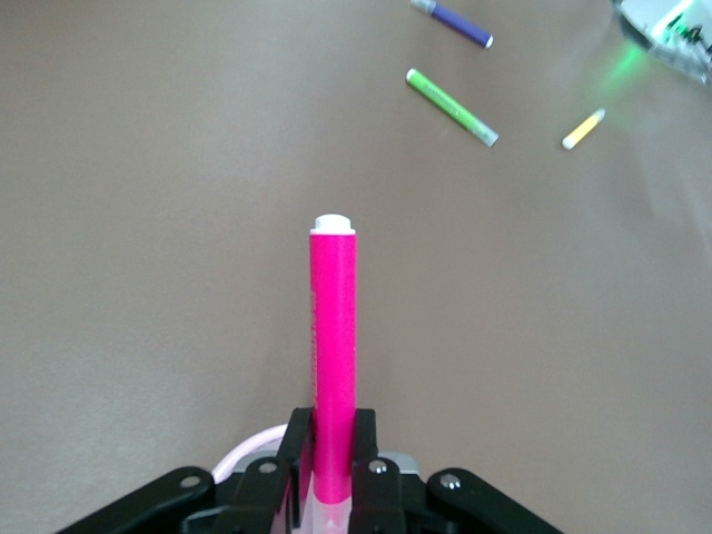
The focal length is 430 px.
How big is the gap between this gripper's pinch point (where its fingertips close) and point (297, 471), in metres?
0.040

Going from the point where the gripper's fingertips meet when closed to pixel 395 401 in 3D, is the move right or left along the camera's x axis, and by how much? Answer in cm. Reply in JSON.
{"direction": "right", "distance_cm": 3.6}

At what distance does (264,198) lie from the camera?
0.365 m

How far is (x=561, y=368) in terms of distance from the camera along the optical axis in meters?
0.378

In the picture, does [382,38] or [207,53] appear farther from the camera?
[382,38]

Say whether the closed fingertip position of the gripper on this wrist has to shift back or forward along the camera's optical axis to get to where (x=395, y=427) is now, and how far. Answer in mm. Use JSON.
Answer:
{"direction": "forward", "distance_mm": 138}

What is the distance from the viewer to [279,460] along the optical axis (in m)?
0.123

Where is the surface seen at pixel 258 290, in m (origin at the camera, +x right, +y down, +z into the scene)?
(-0.075, 0.014, 0.321)

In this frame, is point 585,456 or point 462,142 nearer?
point 585,456

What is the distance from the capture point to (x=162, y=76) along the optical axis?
0.398 metres

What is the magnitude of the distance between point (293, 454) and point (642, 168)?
0.671 meters

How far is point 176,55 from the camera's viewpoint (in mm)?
418

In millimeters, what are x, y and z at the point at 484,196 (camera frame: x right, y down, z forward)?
(134, -81, 463)

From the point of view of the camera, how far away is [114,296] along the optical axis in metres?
0.284

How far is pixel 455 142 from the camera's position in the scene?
49.4 centimetres

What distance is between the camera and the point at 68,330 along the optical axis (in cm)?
26.4

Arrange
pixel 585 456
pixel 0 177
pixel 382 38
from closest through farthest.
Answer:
pixel 0 177
pixel 585 456
pixel 382 38

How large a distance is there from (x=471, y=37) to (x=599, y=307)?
16.33 inches

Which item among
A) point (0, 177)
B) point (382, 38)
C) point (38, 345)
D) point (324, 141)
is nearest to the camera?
point (38, 345)

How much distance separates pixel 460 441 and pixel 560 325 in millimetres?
164

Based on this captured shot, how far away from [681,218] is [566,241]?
0.774ft

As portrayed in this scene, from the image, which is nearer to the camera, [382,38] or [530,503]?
[530,503]

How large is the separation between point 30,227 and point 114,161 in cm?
7.9

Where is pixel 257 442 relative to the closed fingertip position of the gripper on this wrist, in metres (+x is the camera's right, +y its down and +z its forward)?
(-0.033, 0.010, 0.018)

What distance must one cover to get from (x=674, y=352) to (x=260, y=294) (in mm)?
421

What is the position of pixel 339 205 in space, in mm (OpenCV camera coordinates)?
(-18, -60, 390)

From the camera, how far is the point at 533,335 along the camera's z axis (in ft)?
1.270
